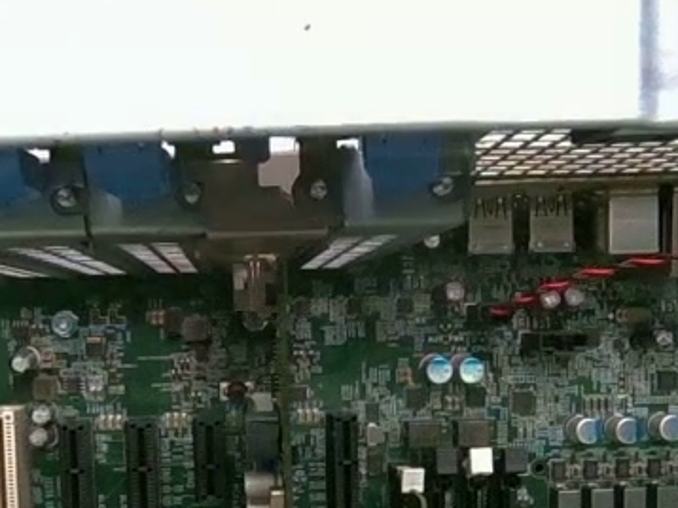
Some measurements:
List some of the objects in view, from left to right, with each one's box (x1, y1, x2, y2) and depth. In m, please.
black memory slot: [193, 411, 229, 502]; 0.225 m
blue capacitor: [422, 354, 455, 385]; 0.226 m
blue capacitor: [451, 353, 485, 385]; 0.226 m
blue capacitor: [564, 415, 602, 445]; 0.227 m

